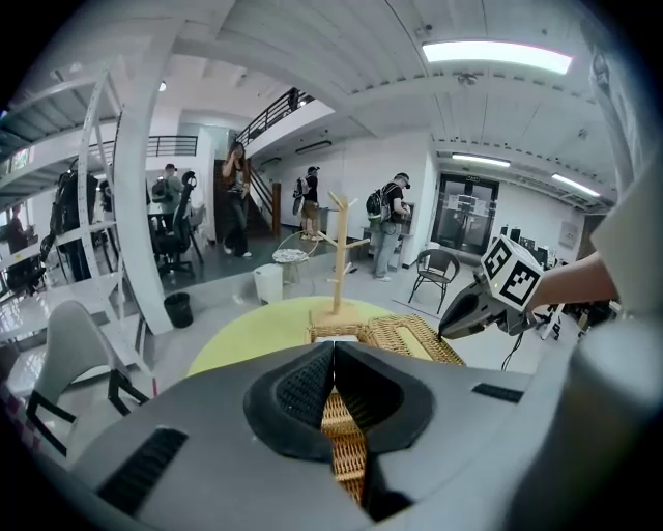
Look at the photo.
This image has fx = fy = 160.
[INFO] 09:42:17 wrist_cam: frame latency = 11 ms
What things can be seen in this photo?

There is a wooden stand with pegs, wicker baskets, a round yellow-green table, chairs, a dark bin, a staircase, several people and a second gripper with a black-and-white marker.

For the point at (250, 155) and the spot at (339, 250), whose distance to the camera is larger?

Probably the point at (250, 155).

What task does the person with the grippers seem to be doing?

Handling a wicker basket

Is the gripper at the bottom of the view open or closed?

Its jaws look closed or nearly closed, with the tips close together.

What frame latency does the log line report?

The log line reports a frame latency of 11 ms.

